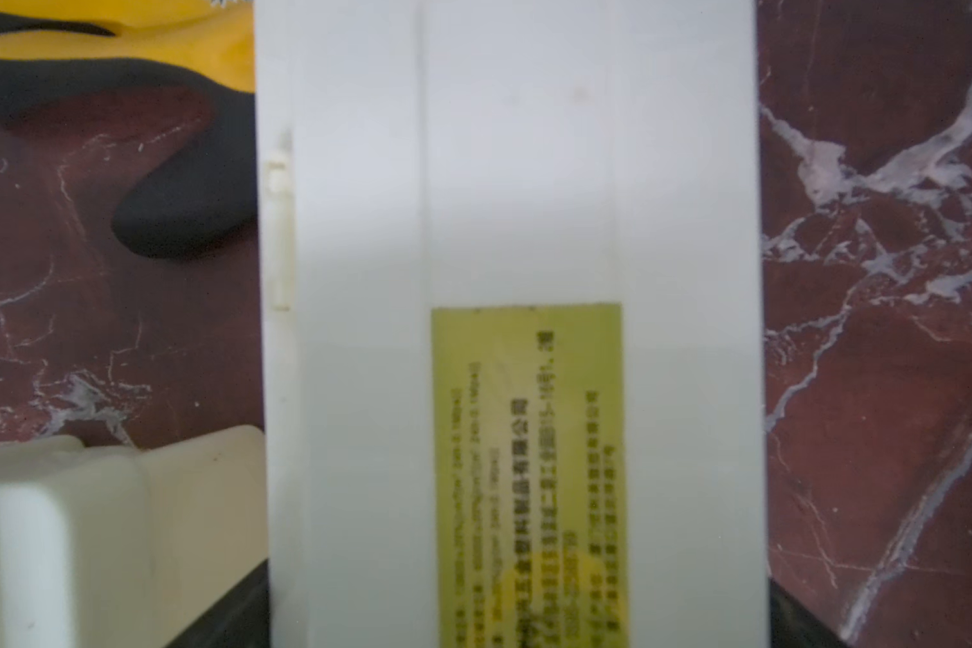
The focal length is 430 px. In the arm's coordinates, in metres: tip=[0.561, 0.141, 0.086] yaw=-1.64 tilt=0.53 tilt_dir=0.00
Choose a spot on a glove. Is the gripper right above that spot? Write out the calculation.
Glove: at (94, 4)
Going straight down, the gripper lands at: (505, 578)
Offset right in the picture: about -0.142 m
Offset up in the picture: about 0.157 m
Picture right, in the arm's axes = (cos(yaw), sin(yaw)) = (cos(-1.64), sin(-1.64)) = (-0.069, -0.998)
Picture up, in the arm's axes = (-sin(yaw), cos(yaw)) = (0.998, -0.069)
Move = offset right * picture right + offset up * picture up = -0.142 * (-0.069, -0.998) + 0.157 * (0.998, -0.069) = (0.166, 0.131) m
New position = tip + move = (0.561, 0.141) + (0.166, 0.131) = (0.727, 0.272) m
Length of the move = sqrt(0.166^2 + 0.131^2) = 0.211 m
Lined up (within 0.02 m)? 0.211 >= 0.02, so no
